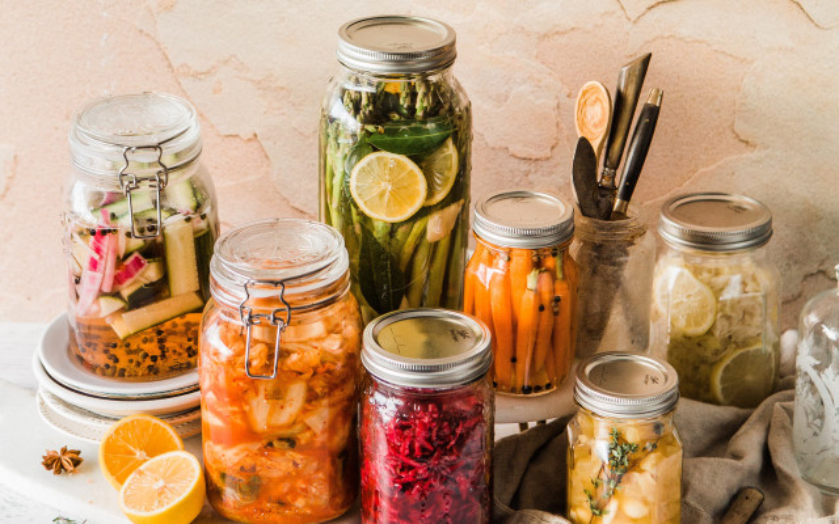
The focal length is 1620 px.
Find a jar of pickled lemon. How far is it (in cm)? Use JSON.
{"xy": [717, 298], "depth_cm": 129.3}
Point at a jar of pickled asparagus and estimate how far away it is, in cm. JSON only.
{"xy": [399, 163], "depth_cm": 121.7}
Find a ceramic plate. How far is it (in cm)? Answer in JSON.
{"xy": [95, 381], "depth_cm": 128.3}
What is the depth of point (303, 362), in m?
1.166
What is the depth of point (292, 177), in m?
1.486
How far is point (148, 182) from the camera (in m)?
1.239
